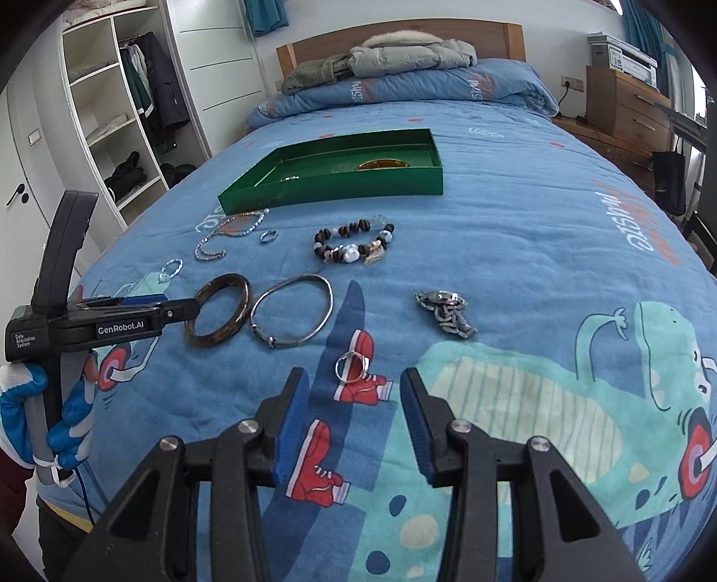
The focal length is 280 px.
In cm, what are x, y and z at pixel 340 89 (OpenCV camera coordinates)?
(-6.9, -101.4, 102.8)

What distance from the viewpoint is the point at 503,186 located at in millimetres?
288

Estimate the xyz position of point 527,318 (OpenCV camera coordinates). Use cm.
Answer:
(11.6, 1.2, 15.9)

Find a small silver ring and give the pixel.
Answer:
(352,367)

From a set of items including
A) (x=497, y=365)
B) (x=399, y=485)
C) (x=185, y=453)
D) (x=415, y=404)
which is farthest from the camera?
(x=497, y=365)

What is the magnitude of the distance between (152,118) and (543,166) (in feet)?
5.481

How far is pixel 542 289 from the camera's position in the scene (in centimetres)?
17.1

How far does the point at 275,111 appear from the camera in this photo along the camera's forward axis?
1.149 metres

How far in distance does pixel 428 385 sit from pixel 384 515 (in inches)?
3.00

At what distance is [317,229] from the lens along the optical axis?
0.890 ft

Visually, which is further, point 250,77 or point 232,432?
point 250,77

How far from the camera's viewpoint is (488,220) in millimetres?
240

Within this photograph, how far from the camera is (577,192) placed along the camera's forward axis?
26.4 cm

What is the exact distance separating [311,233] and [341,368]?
15.5 cm

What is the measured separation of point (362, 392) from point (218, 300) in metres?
0.165

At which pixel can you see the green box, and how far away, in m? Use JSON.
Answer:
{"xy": [341, 188], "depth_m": 0.305}

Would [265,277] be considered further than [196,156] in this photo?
No

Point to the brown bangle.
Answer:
(220, 309)

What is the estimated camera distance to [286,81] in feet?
3.403

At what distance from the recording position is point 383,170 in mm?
280
